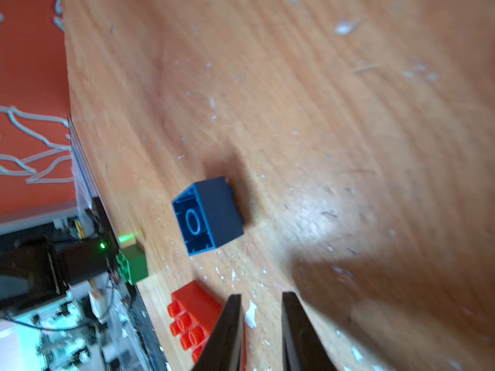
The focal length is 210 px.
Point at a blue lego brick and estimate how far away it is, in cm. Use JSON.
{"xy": [209, 221], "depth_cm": 10.5}
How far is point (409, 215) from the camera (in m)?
0.066
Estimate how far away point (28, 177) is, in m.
0.527
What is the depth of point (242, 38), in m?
0.099
